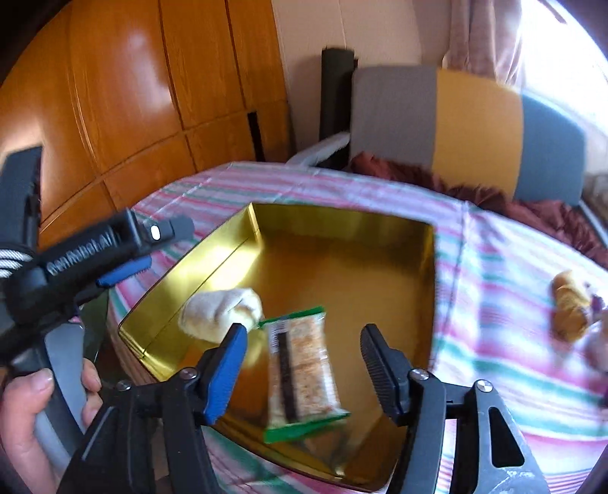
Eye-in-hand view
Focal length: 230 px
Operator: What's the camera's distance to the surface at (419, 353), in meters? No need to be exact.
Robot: 0.18 m
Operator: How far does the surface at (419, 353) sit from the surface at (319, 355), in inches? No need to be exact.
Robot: 4 in
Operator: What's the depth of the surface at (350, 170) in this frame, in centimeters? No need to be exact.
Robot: 56 cm
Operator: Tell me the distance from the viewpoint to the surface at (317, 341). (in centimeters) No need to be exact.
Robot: 18 cm
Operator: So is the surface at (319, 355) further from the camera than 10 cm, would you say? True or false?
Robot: true
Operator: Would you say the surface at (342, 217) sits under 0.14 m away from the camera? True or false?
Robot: false
